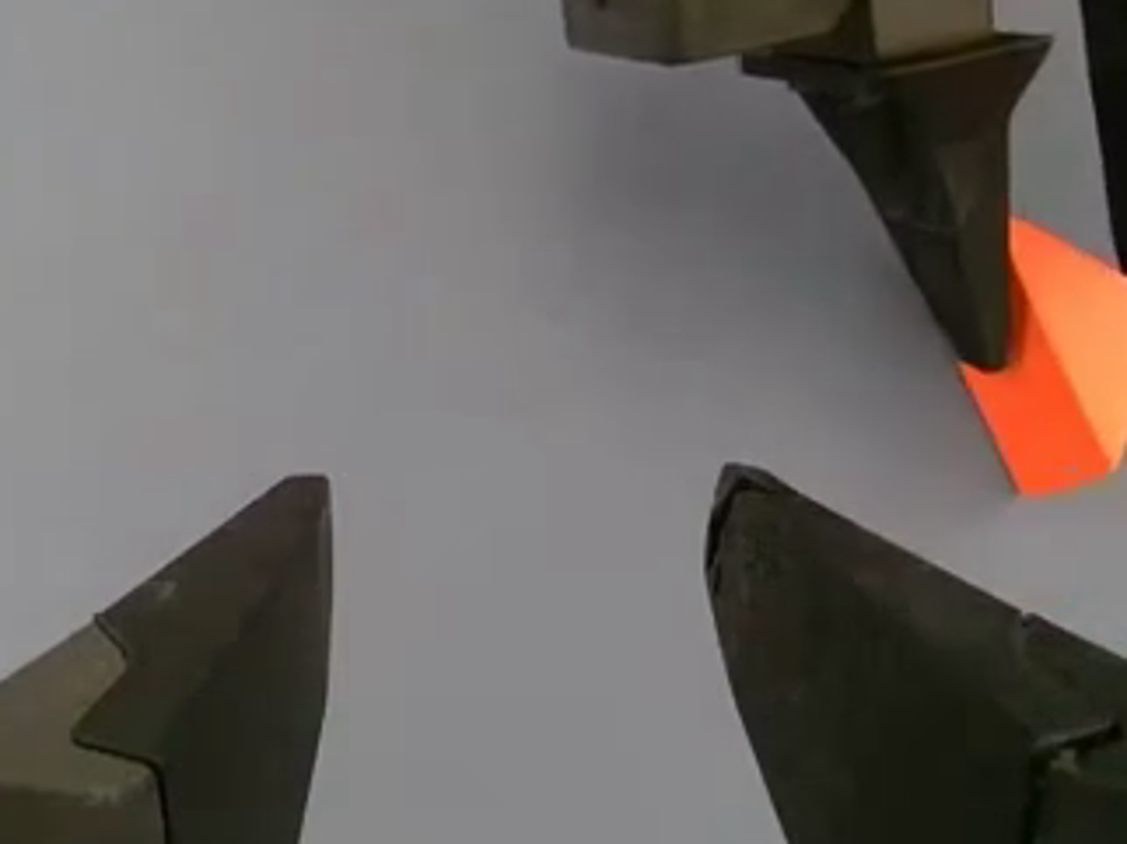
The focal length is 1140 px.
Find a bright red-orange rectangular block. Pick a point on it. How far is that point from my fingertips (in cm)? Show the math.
Where the fingertips would meet: at (520, 529), depth ≈ 11.0 cm
Bright red-orange rectangular block: at (1055, 404), depth ≈ 22.2 cm
Ahead = object depth - fingertip depth = 22.2 - 11.0 = 11.2 cm
Right of the fingertips ≈ 11.6 cm
Down from the fingertips ≈ -0.5 cm
Straight-line distance = √(ahead² + right² + down²) = √(11.2² + 11.6² + (-0.5)²) = 16.1 cm
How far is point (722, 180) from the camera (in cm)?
25.6
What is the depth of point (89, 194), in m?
0.238
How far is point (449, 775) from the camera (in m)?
0.208
